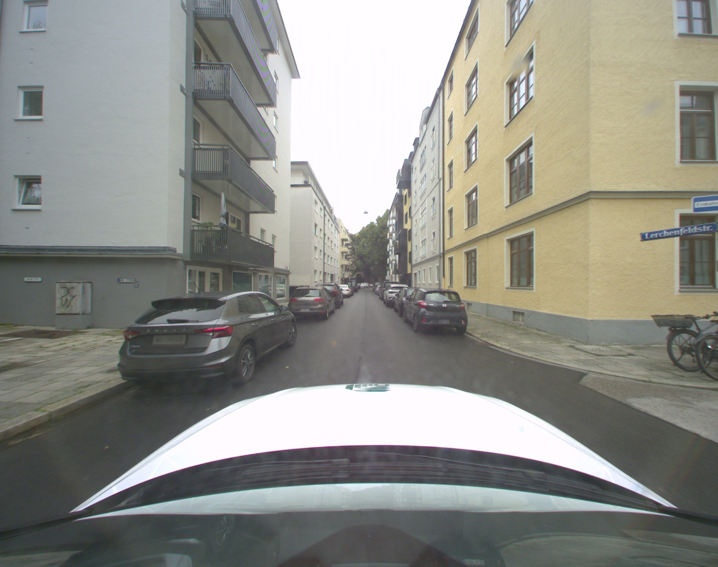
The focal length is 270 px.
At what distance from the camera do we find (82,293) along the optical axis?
8.03m

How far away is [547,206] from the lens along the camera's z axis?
8643mm

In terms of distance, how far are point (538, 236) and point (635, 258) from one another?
2518 millimetres

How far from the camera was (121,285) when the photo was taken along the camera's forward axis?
27.3 ft

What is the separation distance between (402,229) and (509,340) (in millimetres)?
30228

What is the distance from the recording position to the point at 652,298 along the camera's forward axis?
7.01 metres

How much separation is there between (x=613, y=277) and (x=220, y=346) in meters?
9.22

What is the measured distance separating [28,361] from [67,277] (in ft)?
15.0

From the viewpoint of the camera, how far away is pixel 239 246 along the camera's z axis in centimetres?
994

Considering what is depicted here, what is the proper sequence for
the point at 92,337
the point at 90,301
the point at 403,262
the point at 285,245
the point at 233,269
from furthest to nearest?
the point at 403,262
the point at 285,245
the point at 233,269
the point at 90,301
the point at 92,337

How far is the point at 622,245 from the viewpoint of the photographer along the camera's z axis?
7040 millimetres

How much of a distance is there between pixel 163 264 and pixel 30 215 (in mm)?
4356

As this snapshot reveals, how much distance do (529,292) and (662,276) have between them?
3.24 m

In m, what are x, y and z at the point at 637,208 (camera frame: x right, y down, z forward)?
(7.16, -1.91, 7.04)

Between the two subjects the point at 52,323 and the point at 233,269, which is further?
the point at 233,269

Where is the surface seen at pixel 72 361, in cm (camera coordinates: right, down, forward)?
(-559, 150, 516)

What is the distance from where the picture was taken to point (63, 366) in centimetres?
482

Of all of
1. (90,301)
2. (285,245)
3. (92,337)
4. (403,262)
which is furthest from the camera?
(403,262)

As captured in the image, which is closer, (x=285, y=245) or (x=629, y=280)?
(x=629, y=280)

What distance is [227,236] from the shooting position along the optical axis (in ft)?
29.9

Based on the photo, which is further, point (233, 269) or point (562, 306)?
point (233, 269)

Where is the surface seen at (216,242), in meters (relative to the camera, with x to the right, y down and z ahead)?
(-5.84, -1.54, 10.64)

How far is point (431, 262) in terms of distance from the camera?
922 inches
